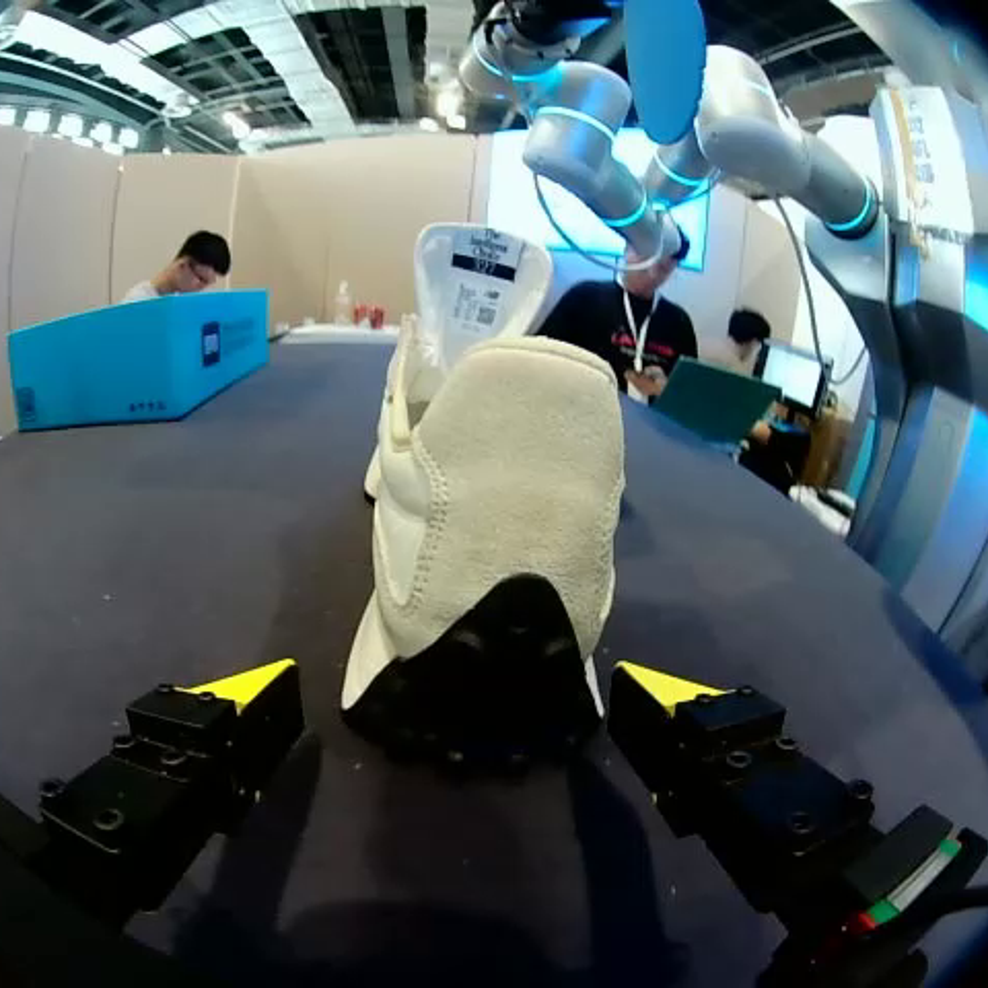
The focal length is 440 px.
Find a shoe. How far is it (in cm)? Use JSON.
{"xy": [470, 669], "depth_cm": 10.5}
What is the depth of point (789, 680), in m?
0.15
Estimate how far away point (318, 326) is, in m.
1.91
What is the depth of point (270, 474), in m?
0.30
